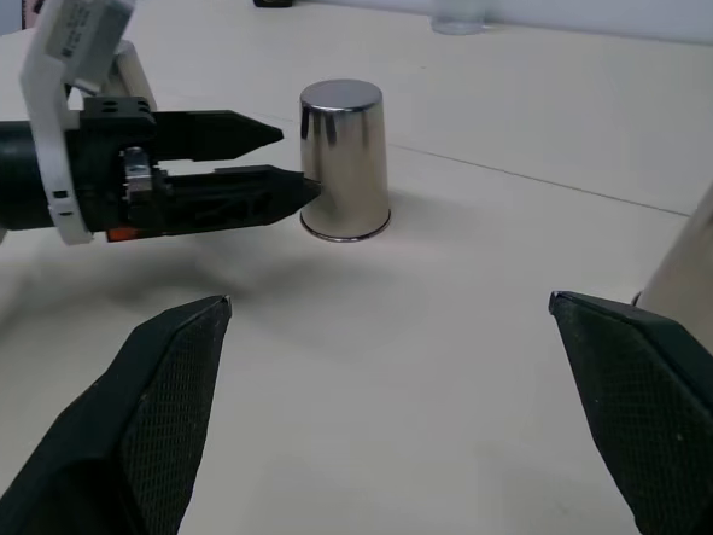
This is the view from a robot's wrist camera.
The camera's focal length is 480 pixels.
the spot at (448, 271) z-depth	10.7 in
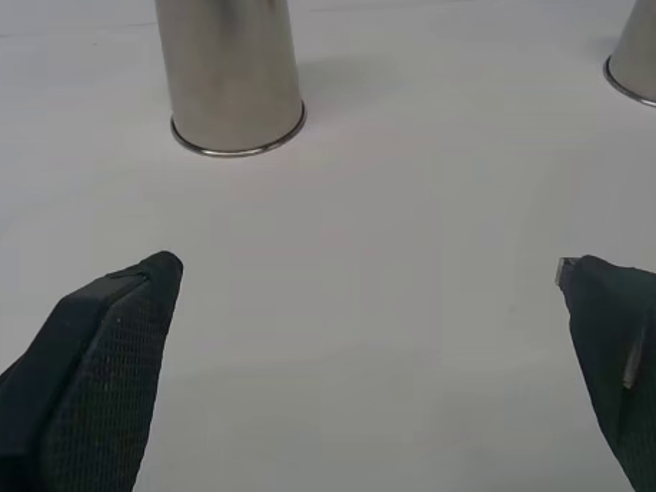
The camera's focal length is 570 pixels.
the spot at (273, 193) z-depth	8.3 in
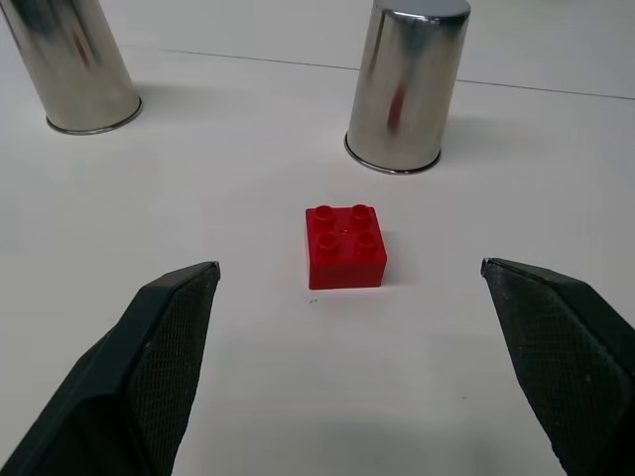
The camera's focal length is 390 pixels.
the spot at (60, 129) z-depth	9.6 in
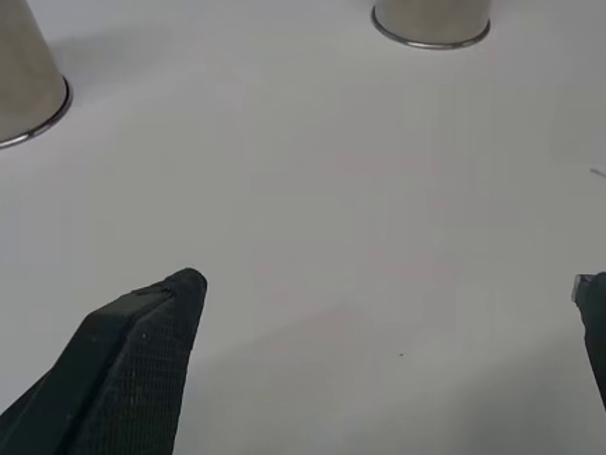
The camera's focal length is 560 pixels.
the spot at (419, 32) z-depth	10.0 in
